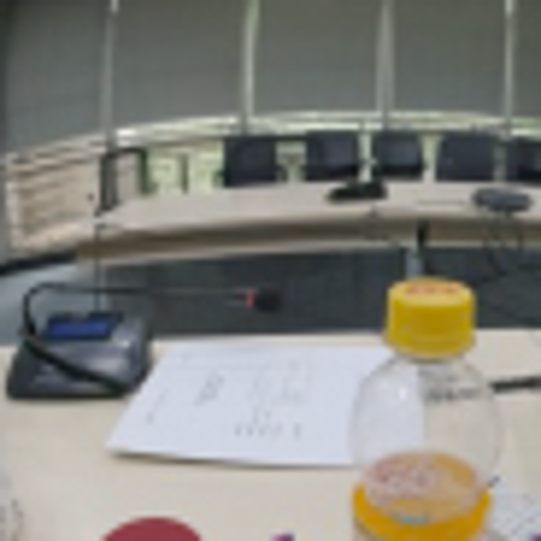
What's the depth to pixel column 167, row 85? 4.87 m
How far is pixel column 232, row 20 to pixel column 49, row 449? 5.05 m
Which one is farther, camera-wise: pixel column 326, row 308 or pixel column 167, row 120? pixel column 167, row 120
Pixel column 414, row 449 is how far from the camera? 0.16 m
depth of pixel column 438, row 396 0.16 m
